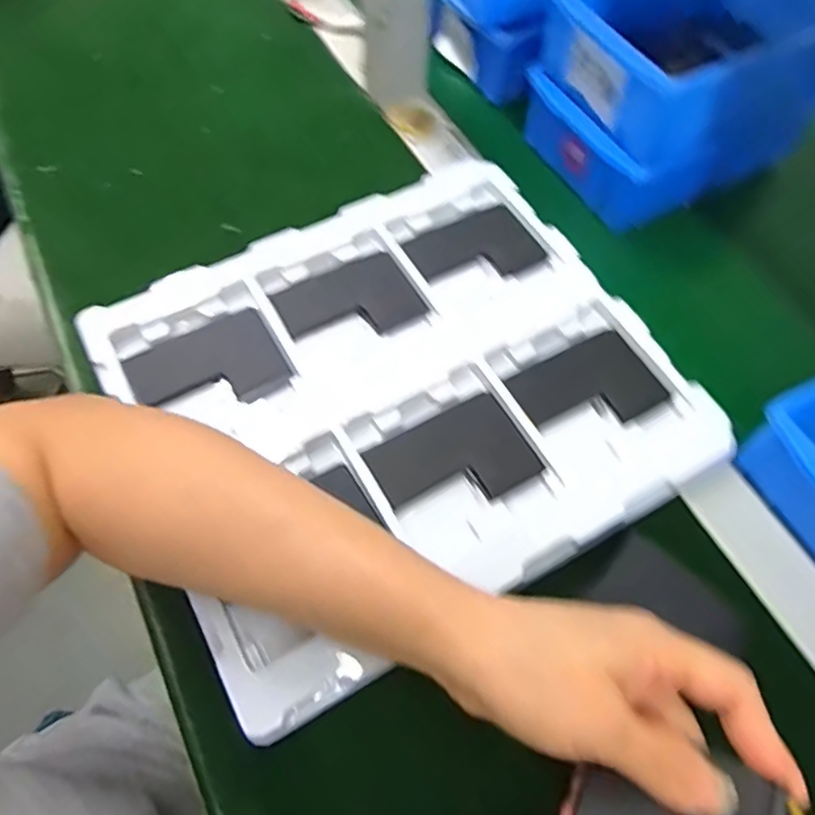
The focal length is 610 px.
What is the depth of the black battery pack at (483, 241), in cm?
44.4
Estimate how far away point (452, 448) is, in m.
0.375
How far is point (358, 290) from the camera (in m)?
0.417
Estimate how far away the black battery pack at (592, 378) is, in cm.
38.9
